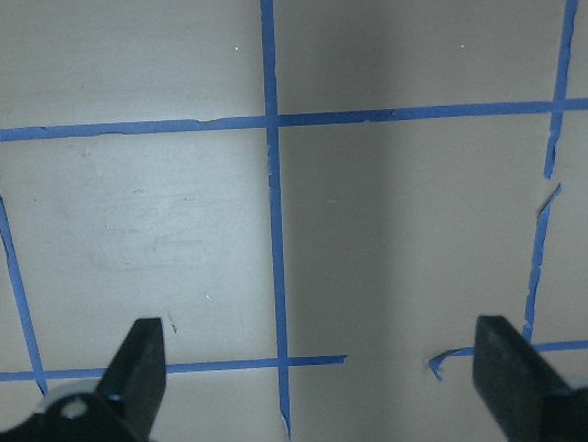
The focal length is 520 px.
Operator: What is the true 3D distance from the spot at pixel (513, 180) to the spot at pixel (346, 256) (centimetres)? Digits only.
Robot: 16.1
Operator: What is the true 3D distance from the spot at pixel (565, 239) to the spot at pixel (14, 325) (centimetres)? Digits only.
Robot: 52.0
Operator: What is the true 3D distance from the spot at pixel (19, 417) to the spot at pixel (460, 419) (centimetres)? Digits only.
Robot: 45.5
Operator: At what distance from the camera does the spot at pixel (460, 419) appear (centimetres)? Digits only.
Robot: 55.1
Operator: quick q: the spot at pixel (19, 417) under 21 cm from the cam?
Robot: no
